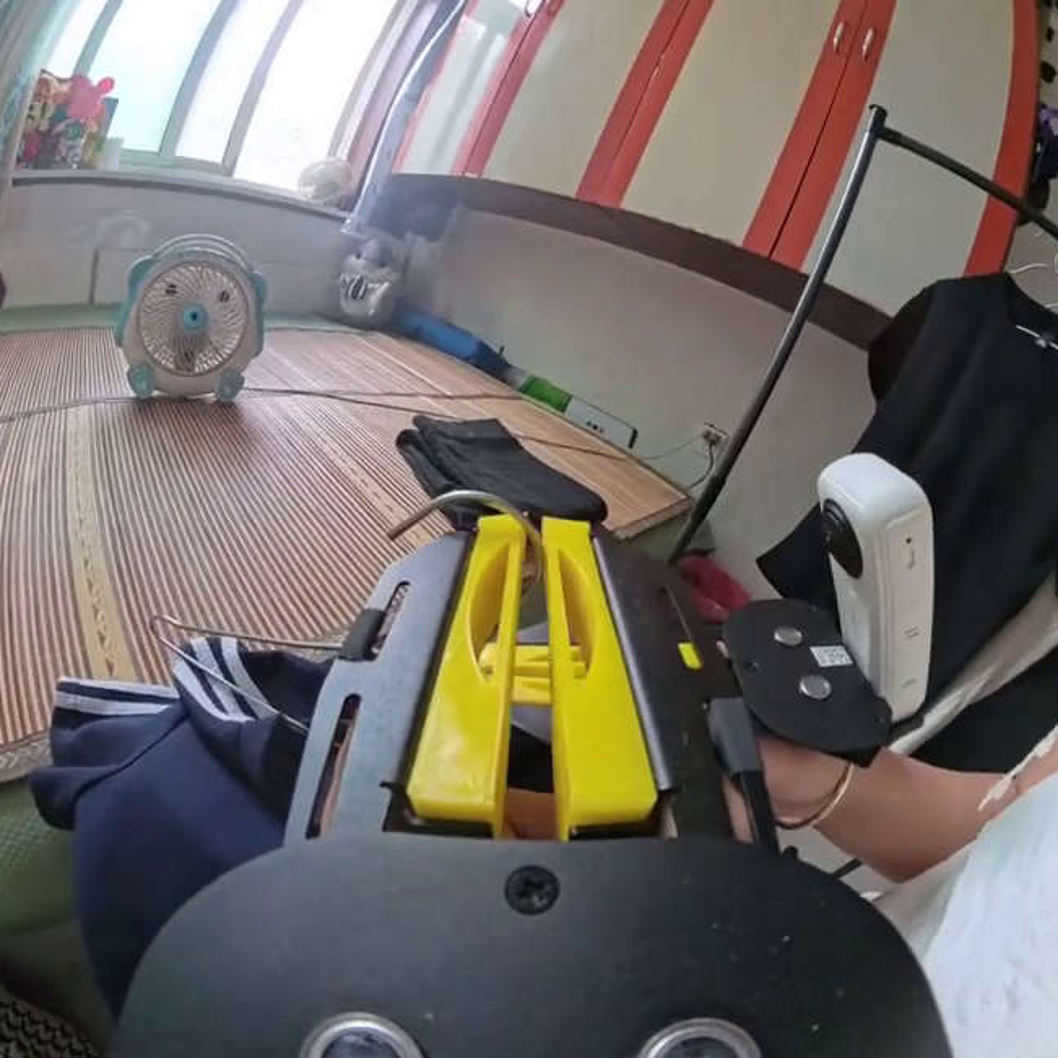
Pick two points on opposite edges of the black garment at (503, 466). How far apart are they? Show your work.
Actual size ≈ 45.7 cm
Edges: (398, 444), (577, 482)
Apparent size = √((577 - 398)² + (482 - 444)²) = 183 px
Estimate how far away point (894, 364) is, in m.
0.780
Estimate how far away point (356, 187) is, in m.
1.971
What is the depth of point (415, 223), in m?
2.084
